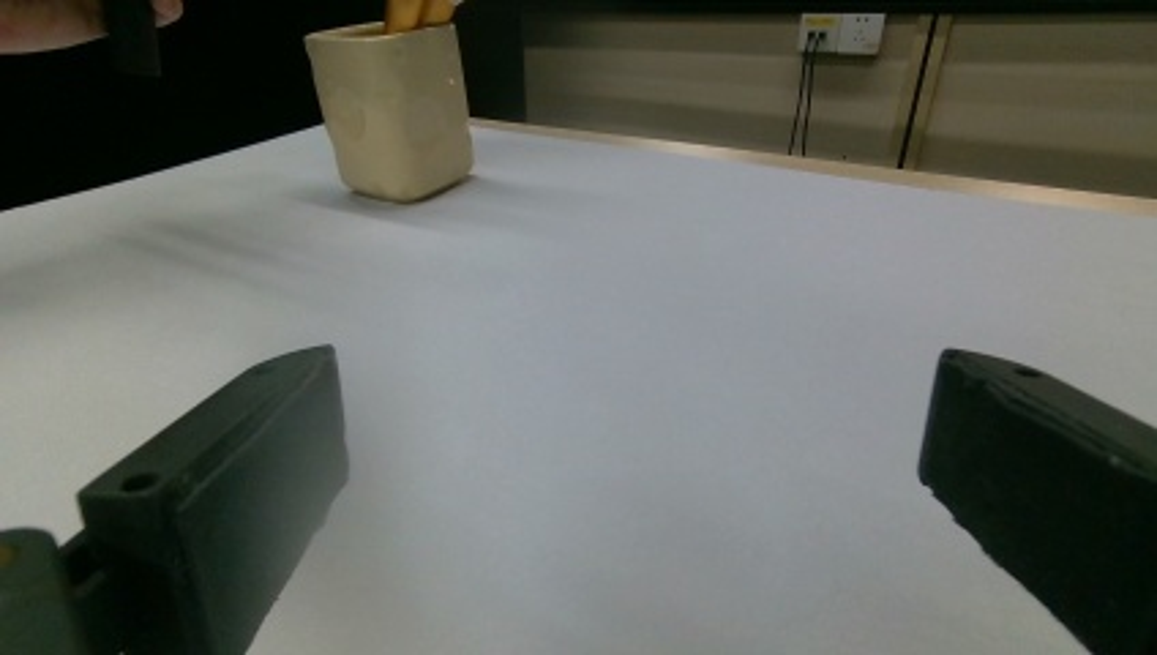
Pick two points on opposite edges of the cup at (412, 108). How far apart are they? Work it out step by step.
Physical size ~ 9.7 cm
Edge pixels: (326, 122), (466, 100)
Size in pixels = sqrt((466 - 326)**2 + (122 - 100)**2) = 142 px
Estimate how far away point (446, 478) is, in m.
0.196
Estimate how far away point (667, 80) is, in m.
1.548
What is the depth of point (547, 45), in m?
1.666
